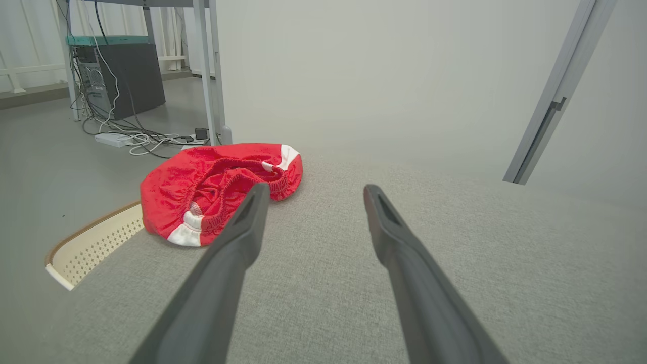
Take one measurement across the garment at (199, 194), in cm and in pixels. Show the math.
Physical span ≈ 23.2 cm
Edges: (144, 227), (284, 145)
Span in pixels = √((284 - 144)² + (227 - 145)²) = 162 px
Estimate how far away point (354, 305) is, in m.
0.219
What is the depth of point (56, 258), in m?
0.515
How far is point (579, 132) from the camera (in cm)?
61.8
